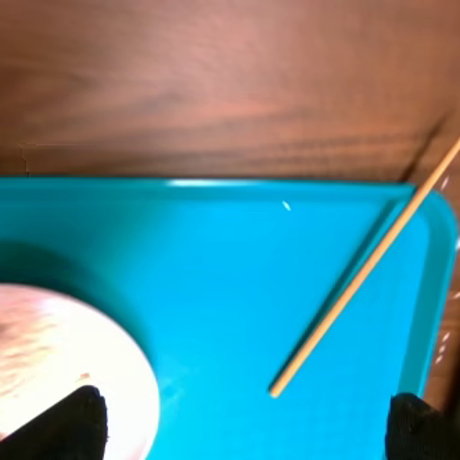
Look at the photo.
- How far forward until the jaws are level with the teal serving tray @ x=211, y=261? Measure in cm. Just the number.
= 18.8
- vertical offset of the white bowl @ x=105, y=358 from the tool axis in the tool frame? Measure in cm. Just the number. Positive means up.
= -11.2
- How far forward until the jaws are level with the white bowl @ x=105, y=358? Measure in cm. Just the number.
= 15.2
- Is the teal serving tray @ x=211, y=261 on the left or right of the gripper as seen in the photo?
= left
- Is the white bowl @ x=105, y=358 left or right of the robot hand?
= left
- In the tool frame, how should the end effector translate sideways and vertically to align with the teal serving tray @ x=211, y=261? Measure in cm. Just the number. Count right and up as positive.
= -2.3, -6.2
